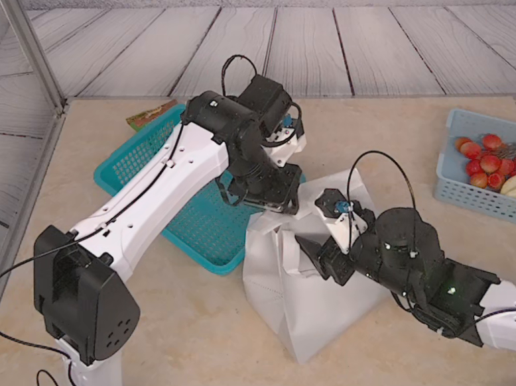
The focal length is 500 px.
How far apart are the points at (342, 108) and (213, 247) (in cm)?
47.9
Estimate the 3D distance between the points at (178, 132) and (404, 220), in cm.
29.0
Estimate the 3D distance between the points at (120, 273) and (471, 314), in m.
0.384
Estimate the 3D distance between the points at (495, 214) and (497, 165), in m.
0.110
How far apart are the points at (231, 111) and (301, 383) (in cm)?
50.3
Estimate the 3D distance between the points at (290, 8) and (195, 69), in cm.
28.2
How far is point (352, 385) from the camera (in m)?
0.818
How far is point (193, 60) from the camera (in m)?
1.191
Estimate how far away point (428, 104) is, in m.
1.232
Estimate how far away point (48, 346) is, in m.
0.528
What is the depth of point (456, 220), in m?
1.017
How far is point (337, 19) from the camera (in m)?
1.106
